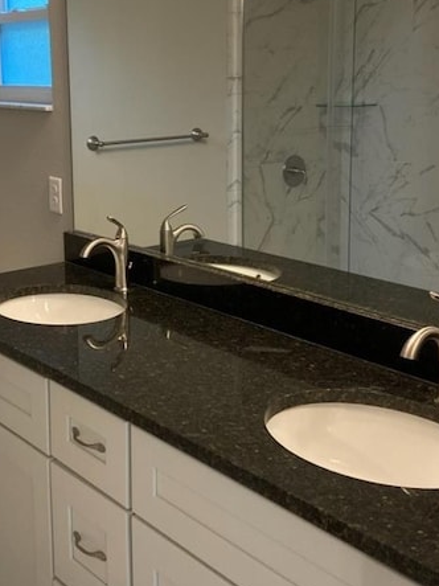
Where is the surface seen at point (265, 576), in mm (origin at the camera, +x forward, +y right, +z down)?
(1362, 67, 425)

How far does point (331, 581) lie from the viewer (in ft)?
4.11

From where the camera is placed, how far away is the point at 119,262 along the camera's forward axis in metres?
2.37

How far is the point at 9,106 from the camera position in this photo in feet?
9.01

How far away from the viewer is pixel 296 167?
1.95 meters

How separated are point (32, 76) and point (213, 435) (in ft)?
5.82

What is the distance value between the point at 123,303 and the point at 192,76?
2.05 ft

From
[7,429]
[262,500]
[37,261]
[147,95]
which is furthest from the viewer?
[37,261]

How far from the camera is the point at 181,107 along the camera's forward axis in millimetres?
2284

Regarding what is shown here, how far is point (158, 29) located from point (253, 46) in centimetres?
39

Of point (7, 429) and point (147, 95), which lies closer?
point (7, 429)

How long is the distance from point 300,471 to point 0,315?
1.05 m

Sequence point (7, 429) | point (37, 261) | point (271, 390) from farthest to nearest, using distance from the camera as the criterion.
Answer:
point (37, 261), point (7, 429), point (271, 390)

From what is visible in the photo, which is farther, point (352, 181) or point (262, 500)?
point (352, 181)

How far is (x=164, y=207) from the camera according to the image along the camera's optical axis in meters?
2.38

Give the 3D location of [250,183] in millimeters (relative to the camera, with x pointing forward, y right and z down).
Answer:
(2103, 76, -269)

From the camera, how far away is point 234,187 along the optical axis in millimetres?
2150

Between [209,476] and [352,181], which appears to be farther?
[352,181]

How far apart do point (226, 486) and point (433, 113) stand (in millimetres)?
784

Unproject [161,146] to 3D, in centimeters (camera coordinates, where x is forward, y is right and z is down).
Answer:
(236, -16, -41)

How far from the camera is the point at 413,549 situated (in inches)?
44.6

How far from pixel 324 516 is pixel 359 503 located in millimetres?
56

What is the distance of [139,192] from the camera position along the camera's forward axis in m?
2.45
